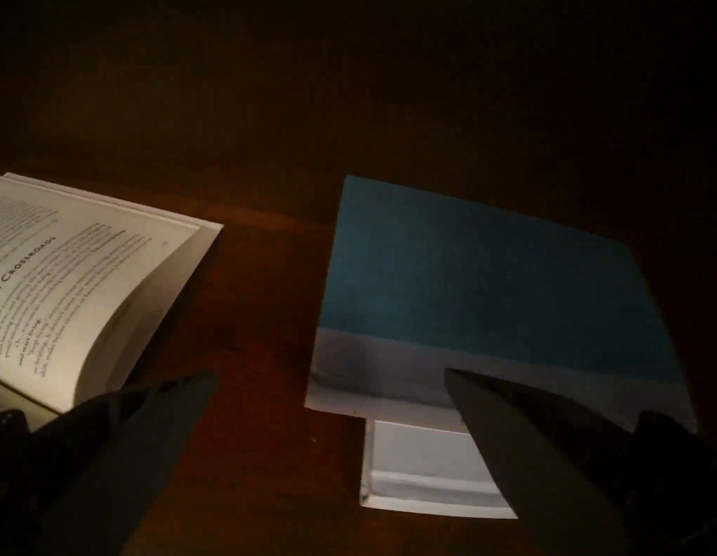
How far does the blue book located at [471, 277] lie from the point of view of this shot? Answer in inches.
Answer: approximately 8.2 in
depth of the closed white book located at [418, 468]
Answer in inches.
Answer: approximately 6.4 in
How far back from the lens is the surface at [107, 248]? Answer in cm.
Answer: approximately 18.6 cm
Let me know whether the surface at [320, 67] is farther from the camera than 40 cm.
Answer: no
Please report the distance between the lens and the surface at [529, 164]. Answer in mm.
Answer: approximately 230 mm
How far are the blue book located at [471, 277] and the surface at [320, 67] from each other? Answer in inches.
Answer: approximately 6.1 in
